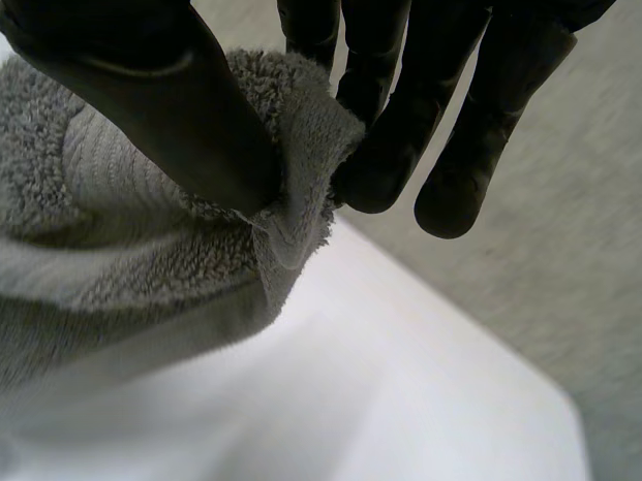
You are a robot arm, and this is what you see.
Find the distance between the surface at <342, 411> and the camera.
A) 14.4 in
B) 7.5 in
A)
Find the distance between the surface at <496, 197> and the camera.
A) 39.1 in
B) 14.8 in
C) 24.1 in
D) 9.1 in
C)
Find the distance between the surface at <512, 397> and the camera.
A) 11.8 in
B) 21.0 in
B)
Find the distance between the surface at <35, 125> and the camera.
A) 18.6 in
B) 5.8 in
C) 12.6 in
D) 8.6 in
B)
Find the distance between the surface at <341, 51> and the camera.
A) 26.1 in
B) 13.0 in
A)
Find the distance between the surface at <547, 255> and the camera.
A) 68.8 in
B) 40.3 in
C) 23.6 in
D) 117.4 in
C)
